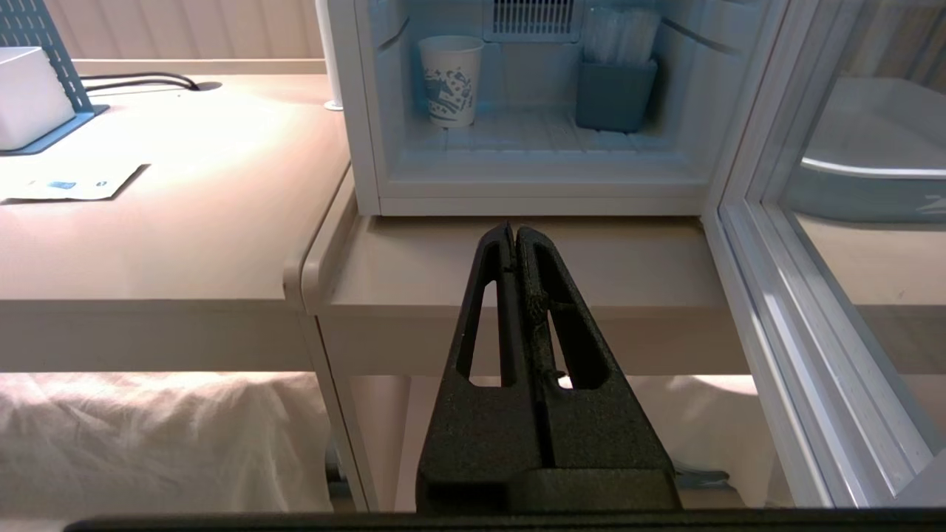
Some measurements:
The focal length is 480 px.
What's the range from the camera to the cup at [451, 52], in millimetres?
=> 508 millimetres
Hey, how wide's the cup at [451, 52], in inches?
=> 2.4 inches
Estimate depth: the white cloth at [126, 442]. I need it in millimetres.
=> 699 millimetres
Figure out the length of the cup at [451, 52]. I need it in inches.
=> 3.9 inches
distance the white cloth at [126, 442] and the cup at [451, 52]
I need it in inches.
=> 28.0 inches
